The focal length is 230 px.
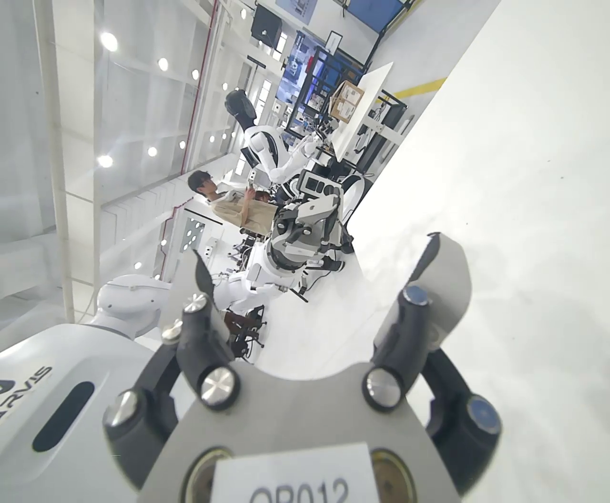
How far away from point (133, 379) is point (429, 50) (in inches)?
125.81

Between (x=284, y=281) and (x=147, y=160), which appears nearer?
(x=284, y=281)

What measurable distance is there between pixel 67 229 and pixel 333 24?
5.832 metres

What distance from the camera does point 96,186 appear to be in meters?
3.200

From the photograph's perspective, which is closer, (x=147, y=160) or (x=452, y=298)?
(x=452, y=298)

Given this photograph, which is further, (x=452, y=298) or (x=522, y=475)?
(x=522, y=475)

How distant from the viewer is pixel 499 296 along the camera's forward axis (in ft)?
0.709

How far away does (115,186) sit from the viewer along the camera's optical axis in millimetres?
3828

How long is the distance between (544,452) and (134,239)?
5.538 m

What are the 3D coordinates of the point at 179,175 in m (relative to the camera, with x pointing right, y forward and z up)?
(-3.146, 5.203, 1.544)

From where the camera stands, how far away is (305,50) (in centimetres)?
399.2

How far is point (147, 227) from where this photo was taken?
178.69 inches

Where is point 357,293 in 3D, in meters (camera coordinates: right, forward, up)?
(0.407, 1.804, -0.454)

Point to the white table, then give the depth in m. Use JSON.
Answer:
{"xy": [500, 167], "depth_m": 0.271}

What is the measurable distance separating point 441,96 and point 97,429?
2.619 ft

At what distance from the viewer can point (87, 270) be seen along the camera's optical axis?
3.739 metres

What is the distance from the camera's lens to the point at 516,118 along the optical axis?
0.278 meters

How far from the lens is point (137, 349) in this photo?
364 mm
